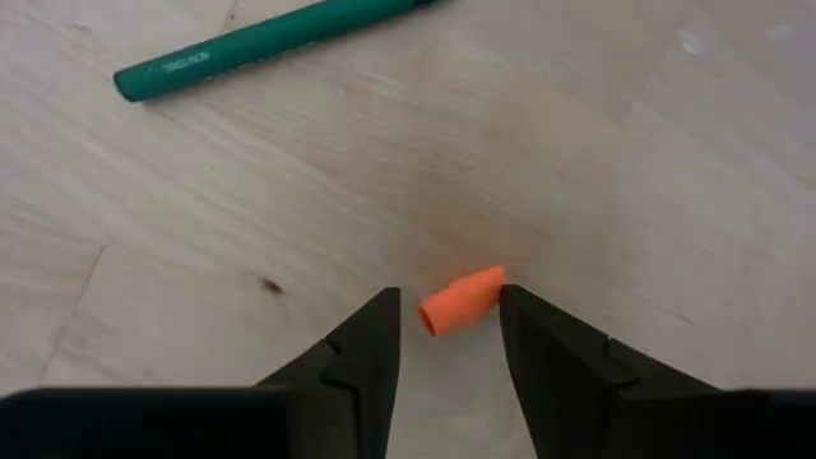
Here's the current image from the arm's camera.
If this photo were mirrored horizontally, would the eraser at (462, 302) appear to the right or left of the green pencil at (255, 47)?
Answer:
Left
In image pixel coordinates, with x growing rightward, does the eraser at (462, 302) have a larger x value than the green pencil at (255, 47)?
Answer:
Yes
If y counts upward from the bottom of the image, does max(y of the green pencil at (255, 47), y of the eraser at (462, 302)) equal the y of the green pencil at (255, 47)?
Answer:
Yes
